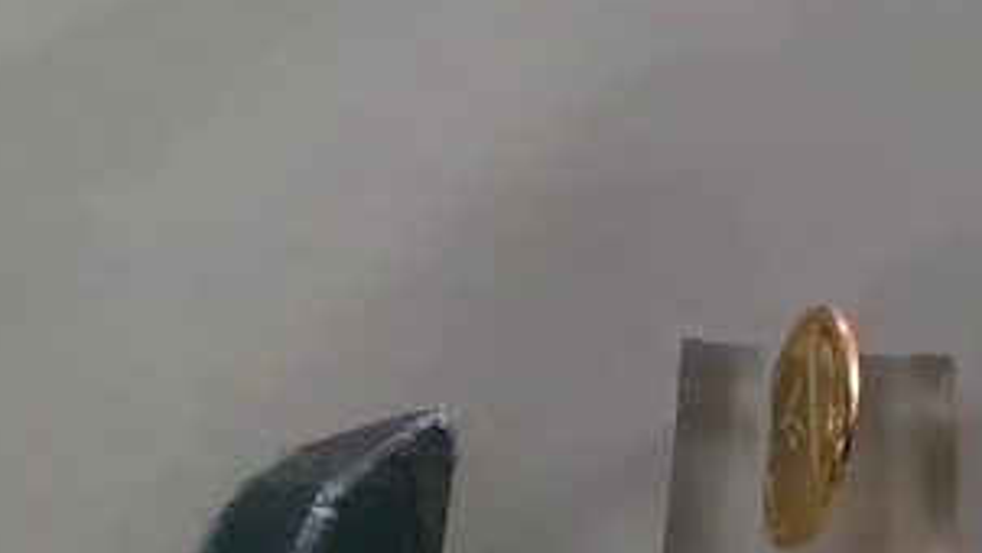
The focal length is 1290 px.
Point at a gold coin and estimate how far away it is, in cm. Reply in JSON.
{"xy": [808, 424], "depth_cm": 11.6}
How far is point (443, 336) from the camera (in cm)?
14.5
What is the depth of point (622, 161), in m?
0.158
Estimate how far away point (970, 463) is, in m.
0.138
